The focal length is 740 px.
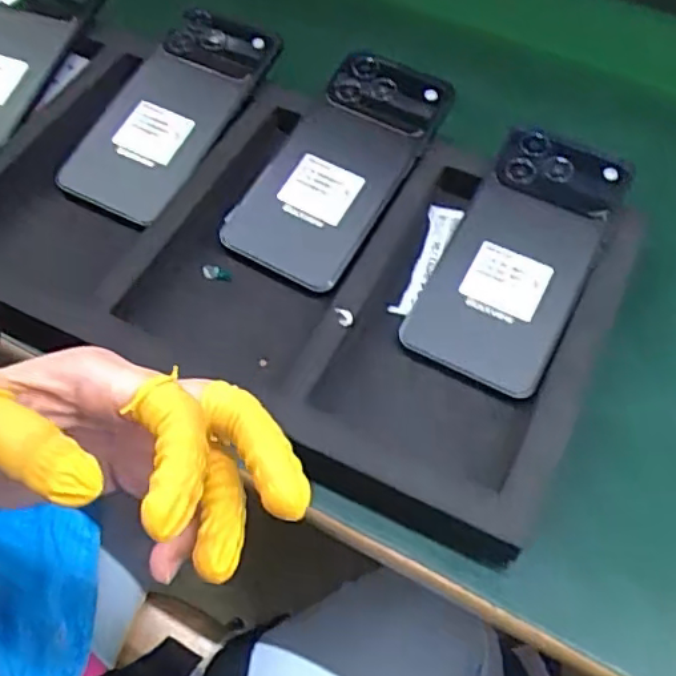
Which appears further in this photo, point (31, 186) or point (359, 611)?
point (359, 611)

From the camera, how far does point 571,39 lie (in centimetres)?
57.7

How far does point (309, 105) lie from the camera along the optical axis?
0.467 m

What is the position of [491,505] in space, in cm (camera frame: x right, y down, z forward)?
(6.9, 7.5, 33.6)

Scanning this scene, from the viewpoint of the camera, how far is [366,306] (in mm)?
405

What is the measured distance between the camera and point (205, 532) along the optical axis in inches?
10.80

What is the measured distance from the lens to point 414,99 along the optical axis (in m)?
0.463

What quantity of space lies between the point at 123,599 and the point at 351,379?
33.3 cm

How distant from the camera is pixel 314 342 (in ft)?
1.245

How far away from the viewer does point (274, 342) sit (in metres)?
0.392

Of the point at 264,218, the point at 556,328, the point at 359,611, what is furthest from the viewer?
the point at 359,611

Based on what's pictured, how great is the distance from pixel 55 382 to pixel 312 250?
19.7 cm

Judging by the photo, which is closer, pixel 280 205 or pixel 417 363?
pixel 417 363

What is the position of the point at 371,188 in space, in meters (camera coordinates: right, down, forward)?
(0.020, -0.089, 0.442)

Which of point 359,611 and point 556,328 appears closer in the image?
point 556,328

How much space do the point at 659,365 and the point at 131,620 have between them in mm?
451

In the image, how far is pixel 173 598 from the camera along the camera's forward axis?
63.5 cm

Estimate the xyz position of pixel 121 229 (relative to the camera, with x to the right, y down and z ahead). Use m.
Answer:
(-0.131, -0.066, 0.445)

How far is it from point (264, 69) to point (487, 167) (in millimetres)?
155

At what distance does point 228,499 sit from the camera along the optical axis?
0.285 m

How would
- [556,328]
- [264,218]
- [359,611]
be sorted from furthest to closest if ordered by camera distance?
[359,611] > [264,218] > [556,328]

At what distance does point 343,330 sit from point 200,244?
0.110 m

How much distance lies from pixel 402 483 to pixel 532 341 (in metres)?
0.111
